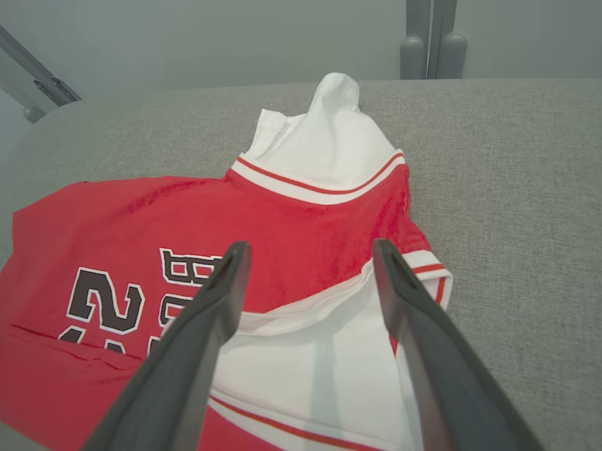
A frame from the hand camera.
Question: distance camera the spot at pixel (478, 279)
Answer: about 19.3 cm

Question: how far between the spot at pixel (226, 265) and the spot at pixel (464, 62)
Answer: about 60.6 cm

Question: How far is the spot at pixel (429, 40) beyond the spot at pixel (345, 228) as seen from the camera?
Answer: about 29.5 cm

Question: The spot at pixel (464, 62) or the spot at pixel (226, 265): which one is farther away from the camera?
Answer: the spot at pixel (464, 62)

Question: What depth does the camera see the spot at pixel (249, 430) at?
Answer: about 17.3 cm

Question: The spot at pixel (279, 67): less than 120 cm from camera?
Answer: yep

Question: Distance of the spot at pixel (249, 430) relative to the spot at pixel (478, 279)?
Answer: about 16.3 cm

